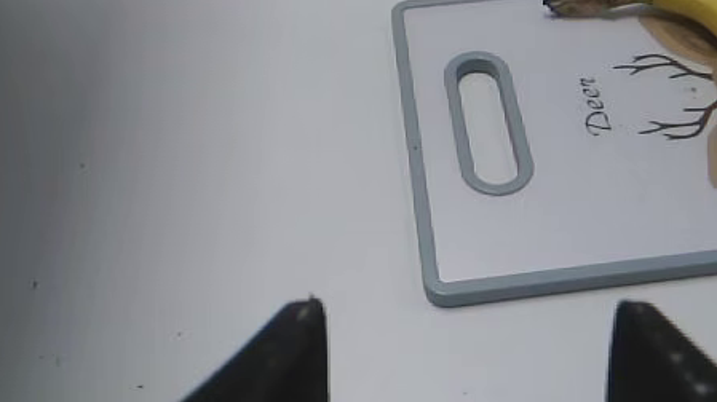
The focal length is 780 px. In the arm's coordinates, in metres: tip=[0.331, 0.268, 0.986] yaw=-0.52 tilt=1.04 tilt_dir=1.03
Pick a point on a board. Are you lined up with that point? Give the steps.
Board: at (465, 256)
Going straight down, the gripper lands: below the picture
Gap right in the picture: about 0.012 m
Gap up in the picture: about 0.158 m
Picture right, in the arm's axes = (cos(yaw), sin(yaw)) = (cos(-0.52), sin(-0.52)) = (0.868, -0.497)
Picture up, in the arm's axes = (-sin(yaw), cos(yaw)) = (0.497, 0.868)
Move = gap right * picture right + gap up * picture up = 0.012 * (0.868, -0.497) + 0.158 * (0.497, 0.868) = (0.089, 0.131) m
Target = tip + move = (0.331, 0.268) + (0.089, 0.131) = (0.420, 0.399) m
Length of the move = sqrt(0.089^2 + 0.131^2) = 0.158 m
Lined up (within 0.02 m)? 0.158 >= 0.02, so no
